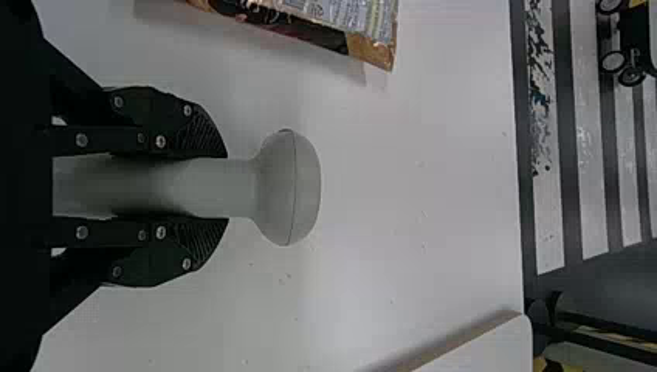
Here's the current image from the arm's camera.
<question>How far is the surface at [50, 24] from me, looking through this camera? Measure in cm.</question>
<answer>19.3</answer>
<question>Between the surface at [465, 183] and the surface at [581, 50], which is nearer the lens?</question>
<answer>surface at [465, 183]</answer>
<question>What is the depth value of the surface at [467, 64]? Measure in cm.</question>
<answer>43.3</answer>
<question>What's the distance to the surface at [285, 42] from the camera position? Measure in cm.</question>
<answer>28.2</answer>
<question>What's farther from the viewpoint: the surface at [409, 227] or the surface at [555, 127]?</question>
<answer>surface at [555, 127]</answer>
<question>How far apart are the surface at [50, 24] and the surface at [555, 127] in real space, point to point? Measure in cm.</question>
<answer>276.6</answer>
